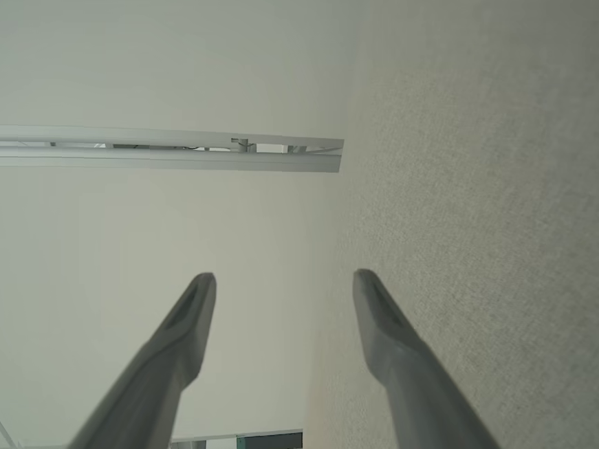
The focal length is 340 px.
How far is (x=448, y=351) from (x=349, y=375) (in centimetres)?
18.8

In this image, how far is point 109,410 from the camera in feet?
0.196

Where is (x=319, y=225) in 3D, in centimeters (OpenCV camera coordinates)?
(4.4, 0.2, 77.9)

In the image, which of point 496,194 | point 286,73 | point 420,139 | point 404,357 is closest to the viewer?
point 404,357

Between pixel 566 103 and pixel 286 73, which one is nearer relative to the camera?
pixel 566 103

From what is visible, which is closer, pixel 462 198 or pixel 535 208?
pixel 535 208

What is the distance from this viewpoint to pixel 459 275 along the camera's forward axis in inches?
7.09

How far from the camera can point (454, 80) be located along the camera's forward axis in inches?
7.29

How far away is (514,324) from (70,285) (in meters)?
0.862

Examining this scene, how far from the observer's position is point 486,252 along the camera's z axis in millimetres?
161

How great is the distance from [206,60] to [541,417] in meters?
0.638

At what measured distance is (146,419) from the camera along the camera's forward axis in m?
0.062

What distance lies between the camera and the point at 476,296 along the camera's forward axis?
168 millimetres

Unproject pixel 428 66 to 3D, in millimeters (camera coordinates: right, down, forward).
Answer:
(79, -98, 213)

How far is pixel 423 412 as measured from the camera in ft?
0.211

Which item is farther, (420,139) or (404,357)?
(420,139)

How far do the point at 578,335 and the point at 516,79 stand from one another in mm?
102

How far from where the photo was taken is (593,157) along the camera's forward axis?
0.370 ft

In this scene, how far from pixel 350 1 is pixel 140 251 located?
2.113 feet

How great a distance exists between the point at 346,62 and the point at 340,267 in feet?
1.376

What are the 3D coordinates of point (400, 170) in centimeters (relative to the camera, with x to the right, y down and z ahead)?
(7.2, -3.8, 24.7)

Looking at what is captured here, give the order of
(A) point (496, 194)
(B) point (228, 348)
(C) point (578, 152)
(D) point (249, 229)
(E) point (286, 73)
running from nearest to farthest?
(C) point (578, 152), (A) point (496, 194), (E) point (286, 73), (D) point (249, 229), (B) point (228, 348)

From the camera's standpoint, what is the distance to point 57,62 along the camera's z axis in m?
0.551
